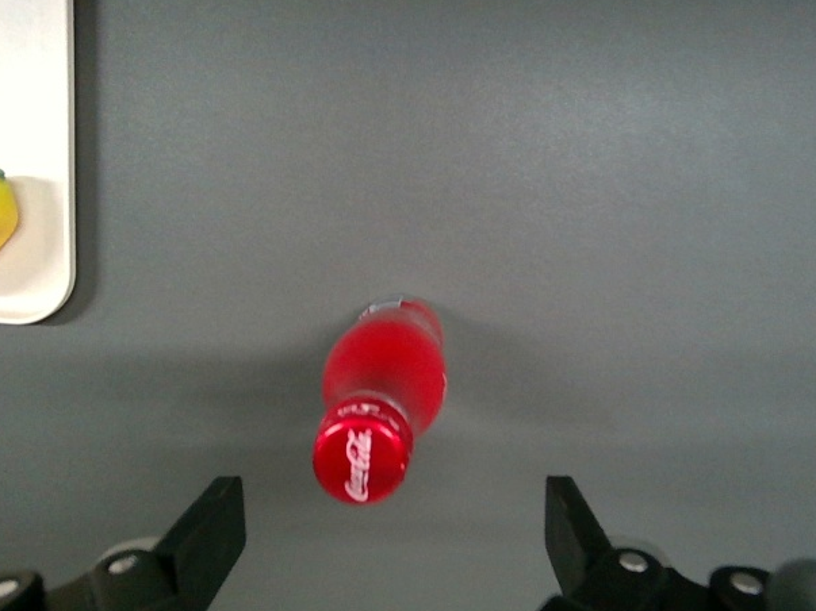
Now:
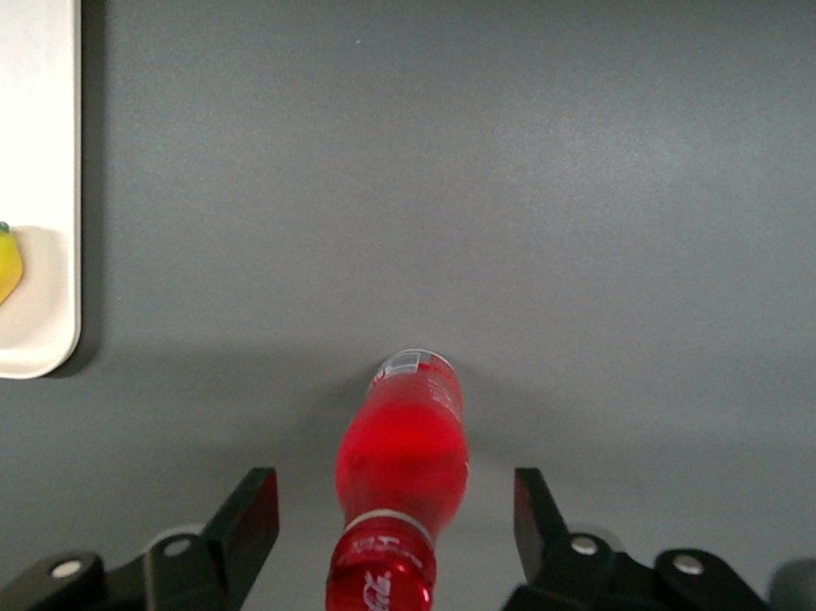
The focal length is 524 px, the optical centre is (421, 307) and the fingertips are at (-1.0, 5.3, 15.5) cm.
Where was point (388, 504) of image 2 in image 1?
[370, 387]
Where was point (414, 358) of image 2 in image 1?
[397, 298]
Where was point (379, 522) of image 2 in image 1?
[361, 397]
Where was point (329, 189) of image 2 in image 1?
[315, 141]
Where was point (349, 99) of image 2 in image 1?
[334, 54]
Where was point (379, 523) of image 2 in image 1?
[361, 397]
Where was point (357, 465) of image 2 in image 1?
[342, 366]
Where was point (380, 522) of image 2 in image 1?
[362, 397]
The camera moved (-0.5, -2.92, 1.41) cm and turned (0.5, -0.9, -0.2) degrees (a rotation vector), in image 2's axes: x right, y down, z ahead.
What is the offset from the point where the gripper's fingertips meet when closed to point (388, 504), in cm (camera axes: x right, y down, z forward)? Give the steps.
In image 1: (370, 387)
Lens distortion: small
Corrected for the turn = (370, 387) rotated by (-0.5, 0.9, 0.2) degrees = (378, 391)
Parallax in y = 391 - 504 = -113 px
Pixels from centre = 391 - 307 = 84 px
Depth = (focal length * move down - pixels from centre * move ahead) / parallax = (524 * (-2.92) - 84 * 1.41) / (-113) = (-1530.08 - 118.44) / (-113) = -1648.52 / (-113) = 14.6 cm
Right of the camera = (x - centre x) * depth / focal length = (388 - 421) * 14.6 / 524 = -0.9 cm
Down from the camera = (y - centre y) * depth / focal length = (504 - 307) * 14.6 / 524 = 5.5 cm
Offset = (right, down, depth) - fingertips = (-0.9, 5.5, 14.6) - (-1.0, 5.3, 15.5) = (0.1, 0.2, -0.9) cm
If I closed now, would that point be between the fingertips? yes
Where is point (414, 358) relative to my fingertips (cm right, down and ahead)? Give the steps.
In image 1: (397, 298)
Lens distortion: small
Corrected for the turn = (397, 298) rotated by (-0.5, 0.9, 0.2) degrees = (405, 303)
Parallax in y = 303 - 358 = -55 px
Pixels from centre = 303 - 307 = -4 px
Depth = (focal length * move down - pixels from centre * move ahead) / parallax = (524 * (-2.92) - (-4) * 1.41) / (-55) = (-1530.08 - (-5.64)) / (-55) = -1524.44 / (-55) = 27.7 cm
Right of the camera = (x - centre x) * depth / focal length = (414 - 421) * 27.7 / 524 = -0.4 cm
Down from the camera = (y - centre y) * depth / focal length = (358 - 307) * 27.7 / 524 = 2.7 cm
Offset = (right, down, depth) - fingertips = (-0.4, 2.7, 27.7) - (-1.0, 5.3, 15.5) = (0.6, -2.6, 12.2) cm
If I closed now, would that point be between the fingertips? no
